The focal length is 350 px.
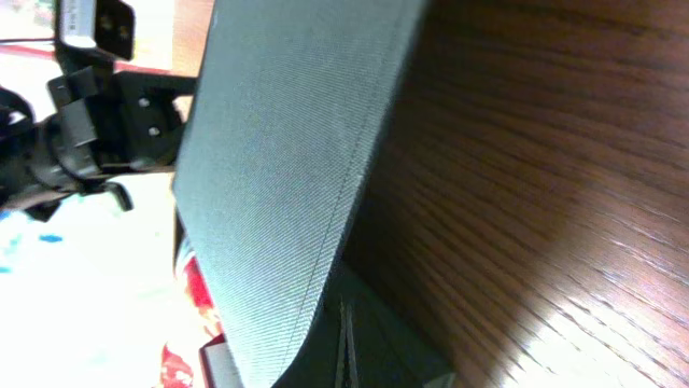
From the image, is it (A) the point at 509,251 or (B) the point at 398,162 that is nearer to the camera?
(A) the point at 509,251

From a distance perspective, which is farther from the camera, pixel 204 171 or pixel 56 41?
pixel 56 41

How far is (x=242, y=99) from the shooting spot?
15.9 cm

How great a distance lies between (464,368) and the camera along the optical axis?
14.3 cm

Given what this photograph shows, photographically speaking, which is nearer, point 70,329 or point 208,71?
point 208,71

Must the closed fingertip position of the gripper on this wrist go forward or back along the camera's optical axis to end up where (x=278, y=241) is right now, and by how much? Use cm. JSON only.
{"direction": "forward", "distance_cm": 2.5}

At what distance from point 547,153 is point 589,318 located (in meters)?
0.05

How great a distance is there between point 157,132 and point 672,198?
10.77 inches

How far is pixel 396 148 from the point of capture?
17.1cm

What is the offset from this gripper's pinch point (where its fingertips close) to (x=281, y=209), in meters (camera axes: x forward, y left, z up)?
(0.026, 0.020, 0.029)

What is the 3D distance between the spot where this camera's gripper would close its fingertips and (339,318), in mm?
20

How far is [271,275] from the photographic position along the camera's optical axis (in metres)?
0.12

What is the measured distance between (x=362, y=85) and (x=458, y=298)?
9.7cm

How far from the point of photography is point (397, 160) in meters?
0.17

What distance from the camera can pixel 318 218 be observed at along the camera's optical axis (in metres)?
0.10

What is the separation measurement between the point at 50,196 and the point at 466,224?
292mm

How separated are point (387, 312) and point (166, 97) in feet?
0.71

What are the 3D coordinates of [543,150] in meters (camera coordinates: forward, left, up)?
(0.114, -0.066, 0.014)

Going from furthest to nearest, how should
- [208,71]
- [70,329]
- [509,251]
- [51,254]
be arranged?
[70,329] > [51,254] > [208,71] > [509,251]

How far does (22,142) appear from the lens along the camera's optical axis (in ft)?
0.80

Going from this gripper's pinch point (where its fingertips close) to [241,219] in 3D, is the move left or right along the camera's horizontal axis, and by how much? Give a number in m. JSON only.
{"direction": "left", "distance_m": 0.041}

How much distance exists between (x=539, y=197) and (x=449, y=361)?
0.08 metres

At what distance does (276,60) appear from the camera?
139mm

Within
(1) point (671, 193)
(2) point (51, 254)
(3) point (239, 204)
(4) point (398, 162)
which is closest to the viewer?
(1) point (671, 193)

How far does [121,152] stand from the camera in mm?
241

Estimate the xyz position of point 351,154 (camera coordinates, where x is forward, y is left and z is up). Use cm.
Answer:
(9.8, -0.3, 1.1)

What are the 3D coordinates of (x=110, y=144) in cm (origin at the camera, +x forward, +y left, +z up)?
(23.5, 15.7, 3.2)
